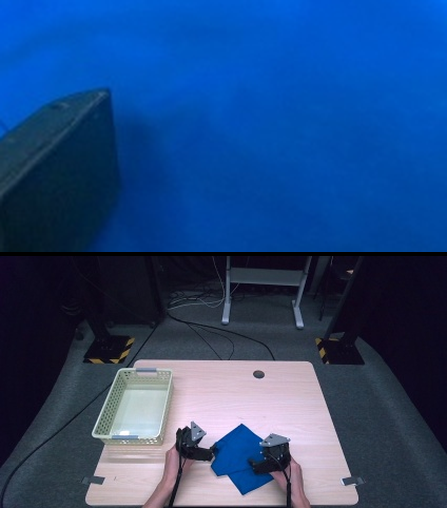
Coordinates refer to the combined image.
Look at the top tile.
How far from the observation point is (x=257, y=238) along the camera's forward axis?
0.296ft

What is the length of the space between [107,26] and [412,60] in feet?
0.232

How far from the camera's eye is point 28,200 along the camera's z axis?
0.065 m

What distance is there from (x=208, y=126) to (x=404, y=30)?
0.168 ft

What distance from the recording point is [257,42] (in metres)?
0.103

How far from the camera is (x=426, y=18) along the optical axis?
0.338 ft

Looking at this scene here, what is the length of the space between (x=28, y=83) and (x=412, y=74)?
0.276 feet

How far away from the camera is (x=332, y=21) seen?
0.106m

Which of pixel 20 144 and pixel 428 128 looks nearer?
pixel 20 144

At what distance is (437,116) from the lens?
9.2cm

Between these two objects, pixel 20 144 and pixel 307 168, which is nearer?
pixel 20 144

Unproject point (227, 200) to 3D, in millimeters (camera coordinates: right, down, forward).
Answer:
(1, 14, 93)

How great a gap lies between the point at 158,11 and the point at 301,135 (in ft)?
0.149

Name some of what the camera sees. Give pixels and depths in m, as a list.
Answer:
- blue fabric [208,53]: 0.103 m

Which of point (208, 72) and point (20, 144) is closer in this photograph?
point (20, 144)

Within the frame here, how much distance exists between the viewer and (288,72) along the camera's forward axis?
3.89 inches

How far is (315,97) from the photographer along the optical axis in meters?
0.097

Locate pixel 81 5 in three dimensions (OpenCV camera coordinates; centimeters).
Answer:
(-3.4, -2.9, 11.2)
